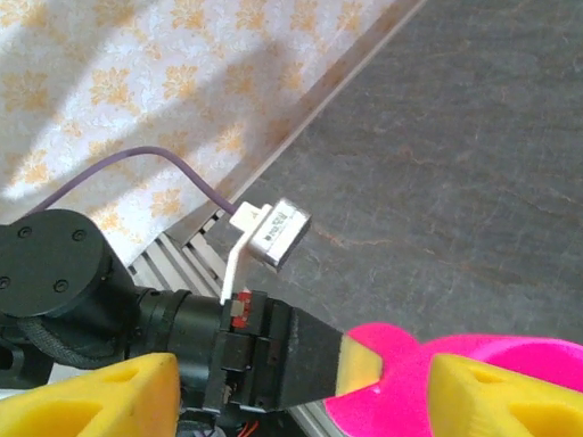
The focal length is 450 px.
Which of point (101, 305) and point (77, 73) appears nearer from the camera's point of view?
point (101, 305)

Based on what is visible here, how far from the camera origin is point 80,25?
51.2cm

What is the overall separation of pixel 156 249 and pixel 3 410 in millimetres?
662

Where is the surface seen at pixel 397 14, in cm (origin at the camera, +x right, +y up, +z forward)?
(19.2, 36.9, 78.7)

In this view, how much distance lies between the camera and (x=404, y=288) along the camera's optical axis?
0.483 m

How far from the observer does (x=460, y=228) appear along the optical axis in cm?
48.7

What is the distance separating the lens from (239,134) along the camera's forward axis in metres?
0.718

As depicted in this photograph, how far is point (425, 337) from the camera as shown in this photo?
44.7cm

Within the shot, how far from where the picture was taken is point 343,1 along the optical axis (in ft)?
2.321

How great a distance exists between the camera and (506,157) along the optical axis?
50.3 cm

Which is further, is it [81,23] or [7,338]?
[81,23]

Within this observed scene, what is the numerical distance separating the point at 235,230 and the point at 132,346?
0.386 metres

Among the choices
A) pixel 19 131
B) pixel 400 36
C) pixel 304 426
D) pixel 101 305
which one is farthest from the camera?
pixel 400 36

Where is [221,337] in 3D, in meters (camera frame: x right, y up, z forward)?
(-0.038, -0.064, 0.243)

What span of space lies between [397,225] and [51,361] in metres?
0.376

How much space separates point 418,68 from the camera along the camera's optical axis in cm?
63.7

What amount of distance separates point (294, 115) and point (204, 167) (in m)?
0.181

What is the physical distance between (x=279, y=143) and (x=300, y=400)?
54.0cm

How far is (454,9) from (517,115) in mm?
244

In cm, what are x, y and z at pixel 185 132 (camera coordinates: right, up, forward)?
(-15.7, 12.7, 65.9)

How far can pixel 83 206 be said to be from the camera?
0.624 meters

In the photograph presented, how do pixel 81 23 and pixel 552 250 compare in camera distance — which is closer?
pixel 552 250

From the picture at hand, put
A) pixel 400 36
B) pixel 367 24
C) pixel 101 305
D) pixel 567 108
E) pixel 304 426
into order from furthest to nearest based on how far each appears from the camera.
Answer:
pixel 367 24 → pixel 400 36 → pixel 567 108 → pixel 304 426 → pixel 101 305
